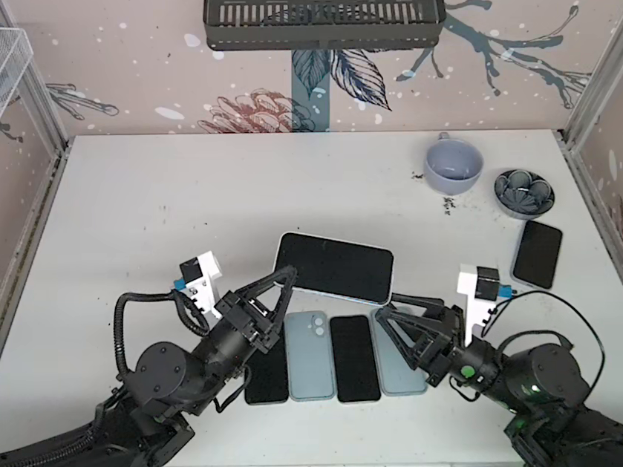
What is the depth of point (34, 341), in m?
0.928
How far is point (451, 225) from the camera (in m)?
1.096
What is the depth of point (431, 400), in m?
0.869
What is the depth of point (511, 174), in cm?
110.7
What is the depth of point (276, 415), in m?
0.848
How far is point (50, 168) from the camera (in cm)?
127.0
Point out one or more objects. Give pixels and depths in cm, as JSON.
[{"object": "black phone", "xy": [355, 365], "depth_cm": 89.1}, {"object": "lavender cup", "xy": [453, 166], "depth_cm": 114.6}, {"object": "dark grey small bowl", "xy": [522, 193], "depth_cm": 111.7}, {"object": "black phone right side", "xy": [537, 261], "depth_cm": 101.7}]
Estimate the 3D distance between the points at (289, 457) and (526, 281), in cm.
52.6
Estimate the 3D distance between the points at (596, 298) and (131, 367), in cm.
83.9
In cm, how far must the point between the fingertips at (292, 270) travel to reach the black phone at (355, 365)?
29.6
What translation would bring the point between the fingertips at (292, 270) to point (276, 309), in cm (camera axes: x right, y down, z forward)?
-2.0, 4.1, -3.7
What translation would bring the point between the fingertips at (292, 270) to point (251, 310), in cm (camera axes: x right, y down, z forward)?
-5.0, 4.2, -4.1
